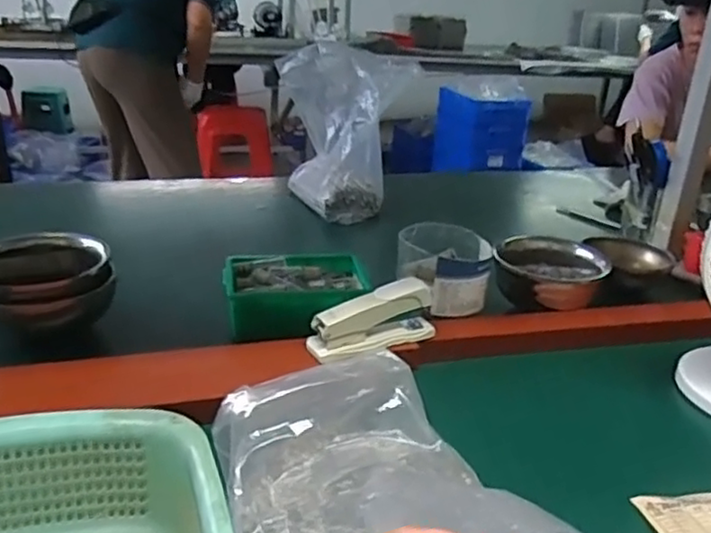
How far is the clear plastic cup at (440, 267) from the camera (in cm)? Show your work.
Edges: (396, 265), (492, 265)
Actual size ≈ 10.2 cm
Apparent size = 492 - 396 = 96 px
Focal length ≈ 670 px
Depth = focal length · actual size / apparent size = 670 · 10.2 / 96 = 71.2 cm
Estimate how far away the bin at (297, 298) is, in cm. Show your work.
Edges: (225, 293), (371, 289)
Actual size ≈ 15.6 cm
Apparent size = √((371 - 225)² + (293 - 289)²) = 146 px
Depth = focal length · actual size / apparent size = 670 · 15.6 / 146 = 71.6 cm
